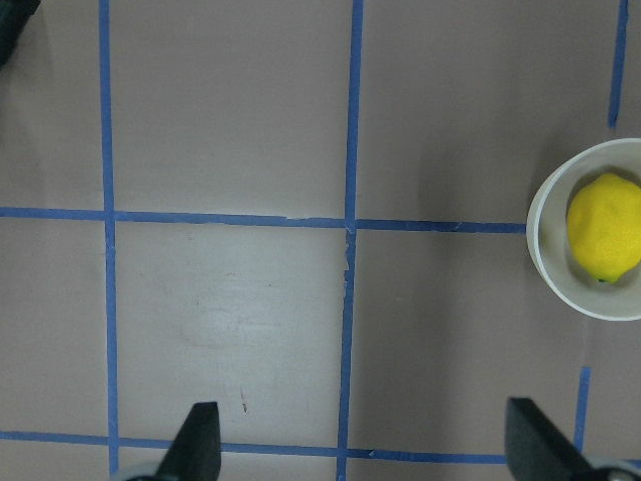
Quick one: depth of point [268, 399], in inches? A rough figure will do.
19
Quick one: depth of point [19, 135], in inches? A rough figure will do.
18
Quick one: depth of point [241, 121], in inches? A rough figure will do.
18
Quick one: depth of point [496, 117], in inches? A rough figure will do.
17
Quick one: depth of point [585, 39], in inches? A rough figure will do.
17
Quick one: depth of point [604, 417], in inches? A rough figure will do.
19
